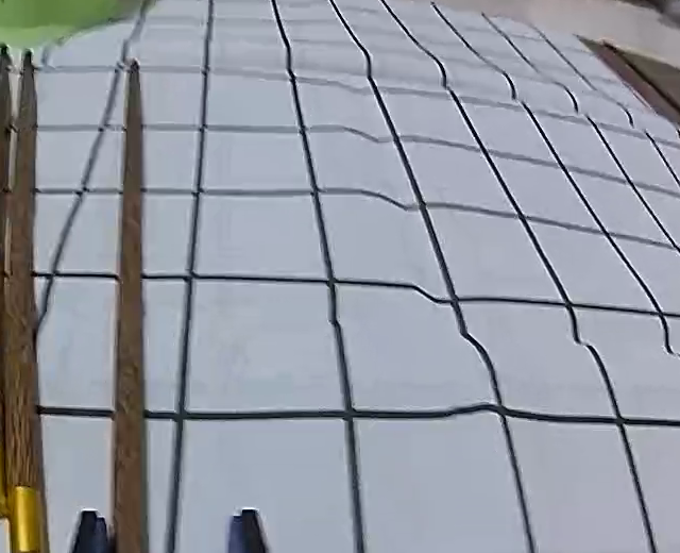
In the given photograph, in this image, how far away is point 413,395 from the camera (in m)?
0.164

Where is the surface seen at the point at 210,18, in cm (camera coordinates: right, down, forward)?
(-6.8, -15.3, 36.1)

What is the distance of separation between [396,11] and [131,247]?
0.316 m

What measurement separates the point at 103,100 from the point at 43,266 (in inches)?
4.41

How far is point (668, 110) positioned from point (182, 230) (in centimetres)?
36.0

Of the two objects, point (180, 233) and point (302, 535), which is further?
point (180, 233)

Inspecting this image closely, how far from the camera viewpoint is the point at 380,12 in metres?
0.419

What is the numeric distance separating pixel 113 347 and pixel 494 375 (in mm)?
102

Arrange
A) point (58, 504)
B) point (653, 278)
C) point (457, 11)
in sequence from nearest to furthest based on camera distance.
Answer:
point (58, 504) < point (653, 278) < point (457, 11)

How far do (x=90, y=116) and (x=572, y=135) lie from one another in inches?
8.93

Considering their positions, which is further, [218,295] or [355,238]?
[355,238]

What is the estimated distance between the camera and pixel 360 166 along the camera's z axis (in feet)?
0.809

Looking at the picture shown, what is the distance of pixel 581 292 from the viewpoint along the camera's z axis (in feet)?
0.699

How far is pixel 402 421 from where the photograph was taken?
0.157 metres

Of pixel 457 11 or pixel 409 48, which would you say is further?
pixel 457 11

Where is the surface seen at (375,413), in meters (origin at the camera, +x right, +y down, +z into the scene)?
(0.009, 0.033, 0.157)

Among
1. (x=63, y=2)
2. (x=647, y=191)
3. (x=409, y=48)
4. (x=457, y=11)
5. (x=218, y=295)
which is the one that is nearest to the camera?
(x=218, y=295)

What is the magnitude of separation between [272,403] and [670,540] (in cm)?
11.1

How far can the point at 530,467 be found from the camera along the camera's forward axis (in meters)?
0.153

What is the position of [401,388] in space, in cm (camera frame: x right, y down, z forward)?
(1.6, 2.8, 16.4)

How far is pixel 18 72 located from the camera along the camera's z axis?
27.8cm

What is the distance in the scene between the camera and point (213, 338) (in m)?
0.166

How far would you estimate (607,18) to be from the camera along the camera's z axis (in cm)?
58.0
